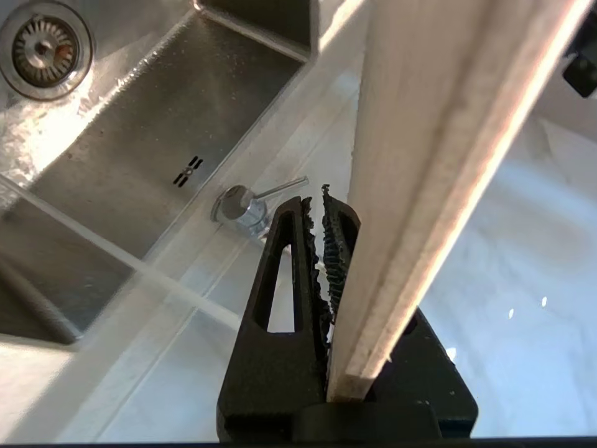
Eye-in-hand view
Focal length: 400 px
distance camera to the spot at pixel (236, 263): 58.5 centimeters
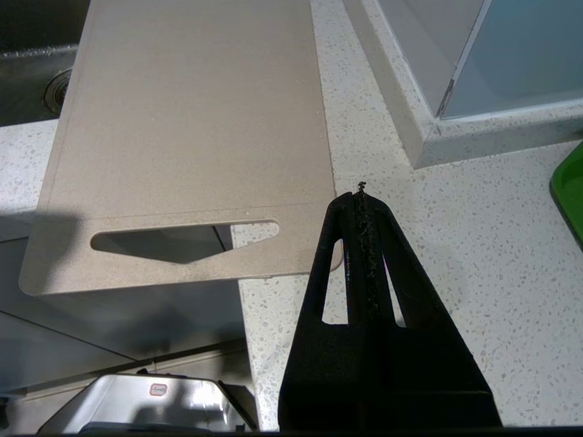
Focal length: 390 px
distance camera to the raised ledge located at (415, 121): 32.1 centimeters
